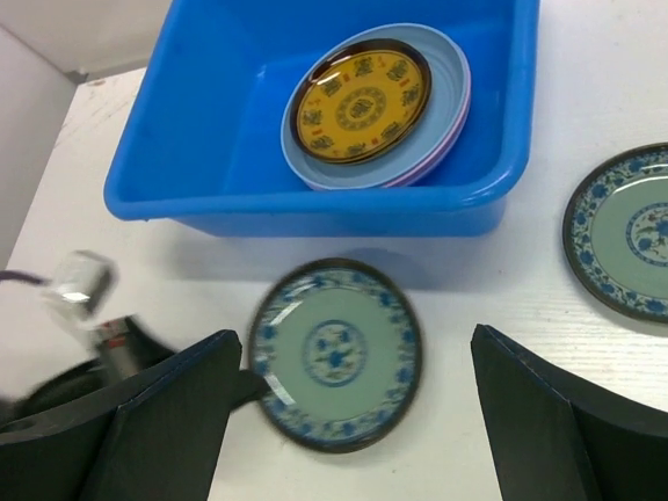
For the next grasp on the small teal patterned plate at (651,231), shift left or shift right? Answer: The small teal patterned plate at (651,231)? right.
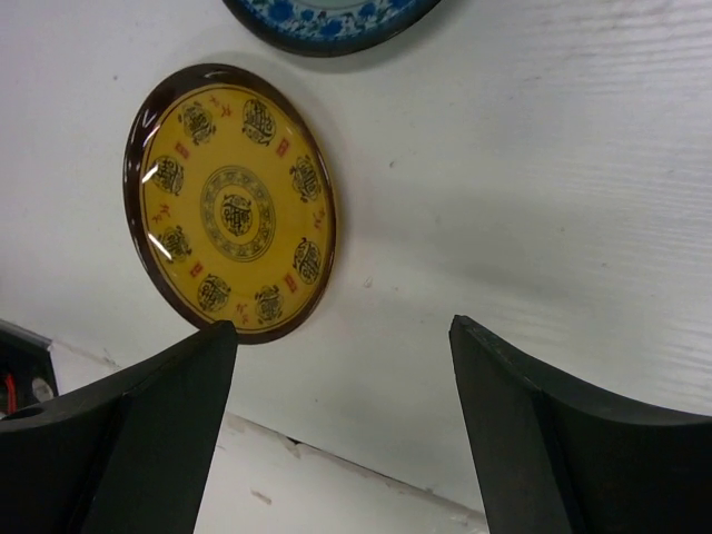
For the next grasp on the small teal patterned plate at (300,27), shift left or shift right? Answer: The small teal patterned plate at (300,27)? left.
